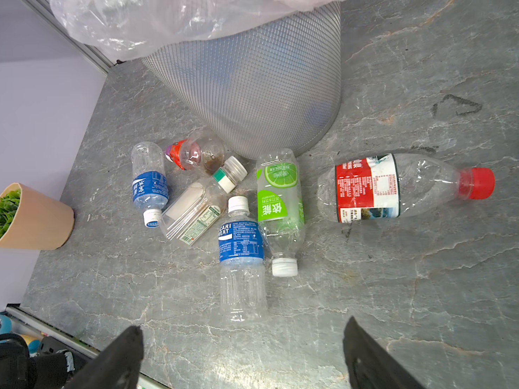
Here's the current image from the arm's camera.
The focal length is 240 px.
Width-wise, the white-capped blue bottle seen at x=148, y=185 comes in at sixty-one millimetres.
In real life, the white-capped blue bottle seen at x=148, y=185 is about one hundred sixty-seven millimetres long.
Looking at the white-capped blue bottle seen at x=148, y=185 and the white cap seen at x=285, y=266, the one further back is the white-capped blue bottle.
